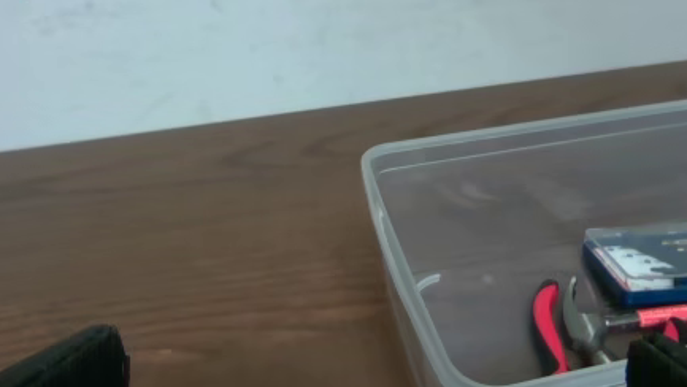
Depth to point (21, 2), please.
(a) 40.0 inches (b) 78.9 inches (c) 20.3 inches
c
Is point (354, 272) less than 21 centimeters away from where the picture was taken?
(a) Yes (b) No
b
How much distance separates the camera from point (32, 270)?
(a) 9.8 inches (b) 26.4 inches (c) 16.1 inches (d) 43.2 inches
c
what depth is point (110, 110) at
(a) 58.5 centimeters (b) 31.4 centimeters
a
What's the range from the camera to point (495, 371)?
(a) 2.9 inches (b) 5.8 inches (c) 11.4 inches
c
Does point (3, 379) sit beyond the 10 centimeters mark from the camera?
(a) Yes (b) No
b
